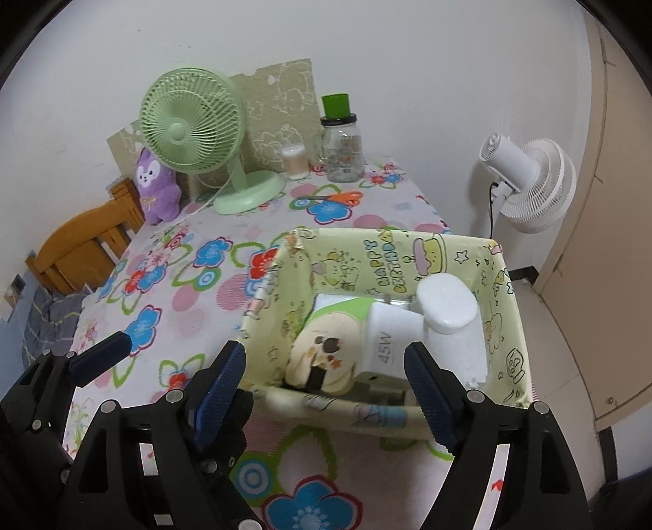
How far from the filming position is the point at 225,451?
0.236ft

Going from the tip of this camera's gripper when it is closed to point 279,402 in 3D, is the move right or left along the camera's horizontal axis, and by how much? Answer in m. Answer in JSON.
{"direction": "left", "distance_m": 0.026}

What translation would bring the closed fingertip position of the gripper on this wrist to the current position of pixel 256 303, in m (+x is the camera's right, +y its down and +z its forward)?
(-0.051, -0.019, 0.051)

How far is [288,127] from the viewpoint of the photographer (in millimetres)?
528

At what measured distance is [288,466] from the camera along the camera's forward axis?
176 millimetres

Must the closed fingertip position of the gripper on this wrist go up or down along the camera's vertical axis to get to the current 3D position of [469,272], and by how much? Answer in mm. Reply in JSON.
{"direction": "up", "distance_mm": 43}

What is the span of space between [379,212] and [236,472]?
414mm

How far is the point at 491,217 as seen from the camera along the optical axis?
567mm

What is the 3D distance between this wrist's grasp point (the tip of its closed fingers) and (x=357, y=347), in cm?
7.1

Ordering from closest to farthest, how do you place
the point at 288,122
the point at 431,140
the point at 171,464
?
1. the point at 171,464
2. the point at 288,122
3. the point at 431,140

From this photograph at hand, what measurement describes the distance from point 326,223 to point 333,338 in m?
0.24

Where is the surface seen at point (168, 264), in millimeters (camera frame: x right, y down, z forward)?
(-296, -29, 412)

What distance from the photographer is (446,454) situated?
15.9cm

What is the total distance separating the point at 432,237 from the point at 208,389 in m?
0.20

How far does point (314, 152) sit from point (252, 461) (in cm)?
63.1

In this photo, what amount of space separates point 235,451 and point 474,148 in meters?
0.83

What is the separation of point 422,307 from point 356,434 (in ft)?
0.41

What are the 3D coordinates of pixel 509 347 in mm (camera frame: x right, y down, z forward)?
(127, 47, 134)

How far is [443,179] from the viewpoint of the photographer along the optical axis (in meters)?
0.65

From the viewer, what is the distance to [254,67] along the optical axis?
40.5 centimetres

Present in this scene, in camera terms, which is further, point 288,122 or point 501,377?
point 288,122

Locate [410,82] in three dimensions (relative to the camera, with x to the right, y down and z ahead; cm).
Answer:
(21.1, -48.4, 45.0)

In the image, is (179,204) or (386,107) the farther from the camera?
(179,204)

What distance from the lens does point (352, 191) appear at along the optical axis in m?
0.47

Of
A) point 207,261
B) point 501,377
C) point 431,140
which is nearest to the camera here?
point 501,377

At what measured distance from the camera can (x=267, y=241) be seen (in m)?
0.40

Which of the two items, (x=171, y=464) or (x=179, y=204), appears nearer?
(x=171, y=464)
